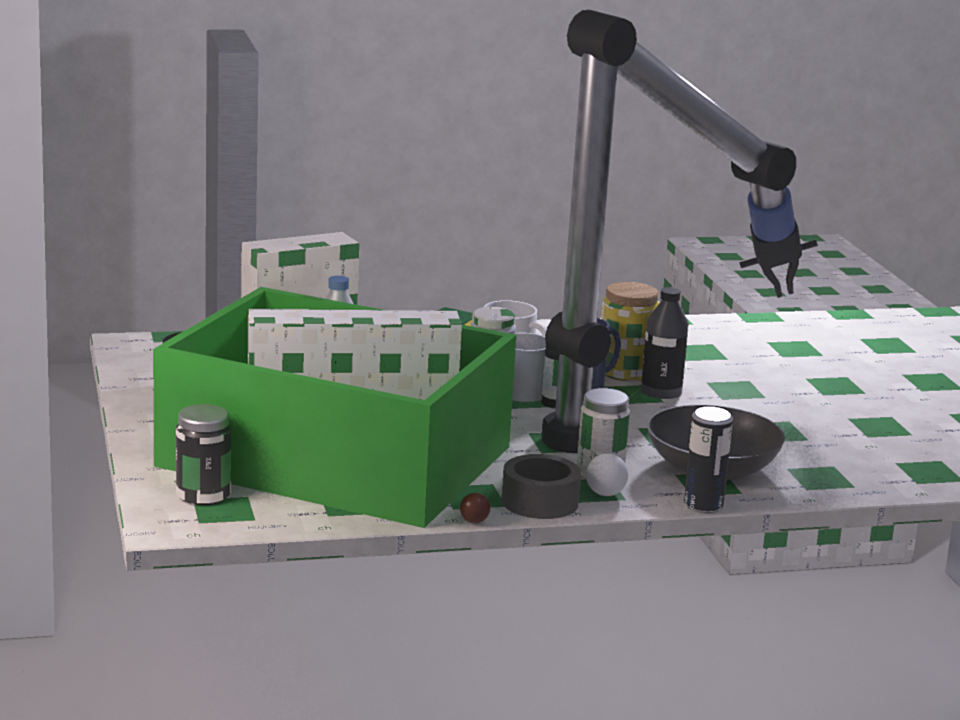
[request] I need to know which of the can at pixel (708, 460) and the spot at pixel (751, 304) is farther from the camera.
[reply] the spot at pixel (751, 304)
[request] From the viewpoint of this shot, is the spot at pixel (434, 514) under 1 m away?
[reply] nope
[request] What distance is the spot at pixel (587, 285) from the camera at? Roughly is fine.
[reply] about 2.7 m
[request] What's the extra depth of the spot at pixel (301, 582) beyond the spot at pixel (477, 369)? Roughly is fine.
[reply] about 1.6 m
[request] Please determine how far apart the spot at pixel (587, 285) and the can at pixel (708, 460) are. Roughly is fine.
[reply] about 0.3 m
[request] How far from the camera would you say the bowl at pixel (745, 443) is? Roughly is fine.
[reply] about 2.8 m
